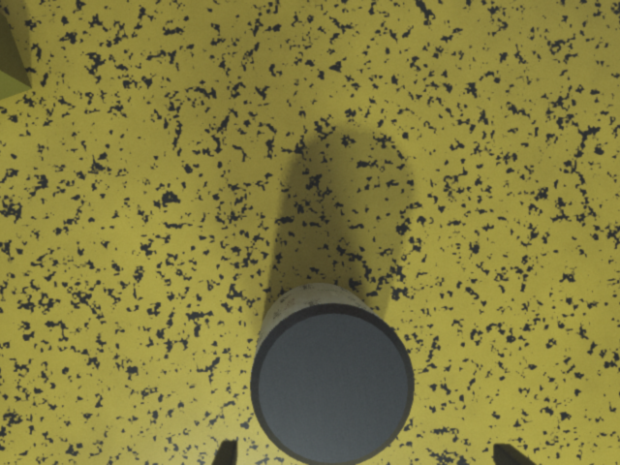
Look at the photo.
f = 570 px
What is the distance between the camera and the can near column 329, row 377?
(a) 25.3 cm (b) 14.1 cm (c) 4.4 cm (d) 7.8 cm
(a)
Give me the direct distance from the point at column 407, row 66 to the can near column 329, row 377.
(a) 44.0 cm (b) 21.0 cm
(b)
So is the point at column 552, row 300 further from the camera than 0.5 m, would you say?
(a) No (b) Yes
(a)
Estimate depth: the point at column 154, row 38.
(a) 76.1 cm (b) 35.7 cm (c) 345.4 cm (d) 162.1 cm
(b)
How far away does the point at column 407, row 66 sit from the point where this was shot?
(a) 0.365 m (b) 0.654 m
(a)
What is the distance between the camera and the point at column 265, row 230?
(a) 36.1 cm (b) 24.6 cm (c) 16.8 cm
(a)
